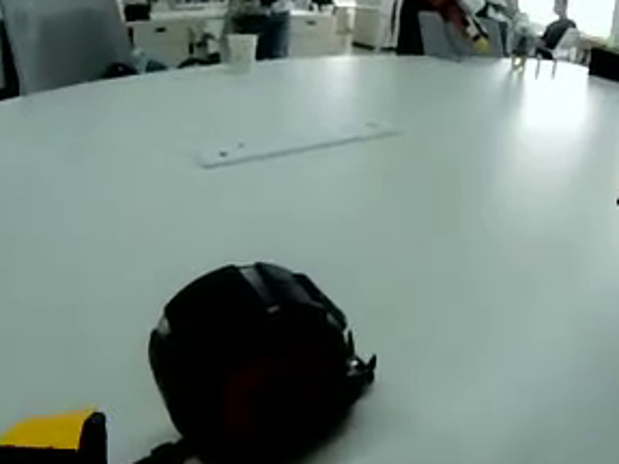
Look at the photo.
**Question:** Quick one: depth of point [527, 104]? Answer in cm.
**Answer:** 85.6cm

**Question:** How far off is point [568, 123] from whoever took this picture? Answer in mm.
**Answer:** 760mm

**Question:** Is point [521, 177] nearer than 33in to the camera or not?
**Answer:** yes

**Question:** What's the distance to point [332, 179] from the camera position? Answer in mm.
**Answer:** 476mm

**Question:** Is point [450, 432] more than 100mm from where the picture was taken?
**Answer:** yes

